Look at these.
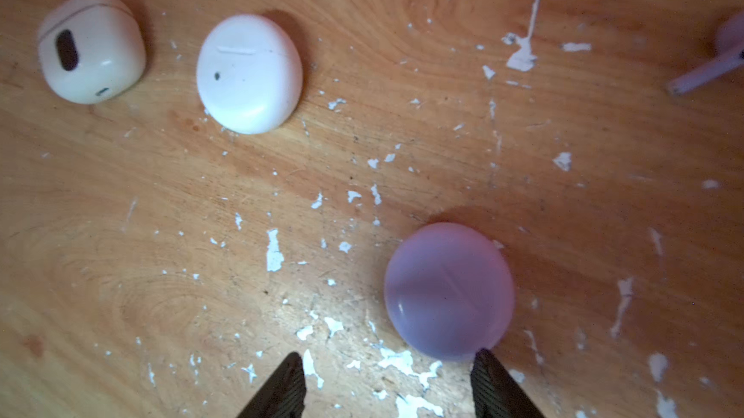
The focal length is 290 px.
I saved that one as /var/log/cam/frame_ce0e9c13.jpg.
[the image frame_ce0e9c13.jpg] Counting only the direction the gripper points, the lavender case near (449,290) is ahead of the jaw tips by 1.9 cm.
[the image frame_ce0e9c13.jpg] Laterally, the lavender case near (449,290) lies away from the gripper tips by 2.3 cm right.
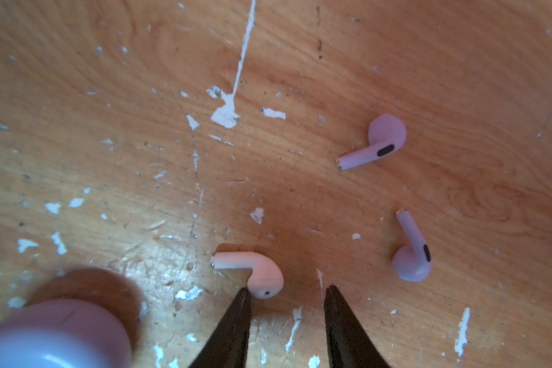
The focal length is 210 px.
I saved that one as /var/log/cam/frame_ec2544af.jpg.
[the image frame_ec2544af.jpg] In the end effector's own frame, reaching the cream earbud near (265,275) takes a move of 1.0 cm left, 0.8 cm up and 0.5 cm forward.
